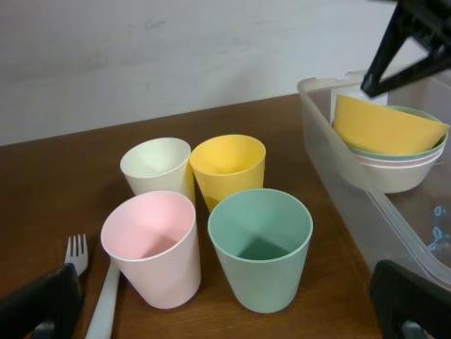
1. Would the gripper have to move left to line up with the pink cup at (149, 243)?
Yes
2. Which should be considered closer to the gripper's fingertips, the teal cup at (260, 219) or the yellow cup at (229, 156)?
The teal cup
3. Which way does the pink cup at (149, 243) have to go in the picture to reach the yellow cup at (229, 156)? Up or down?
Up
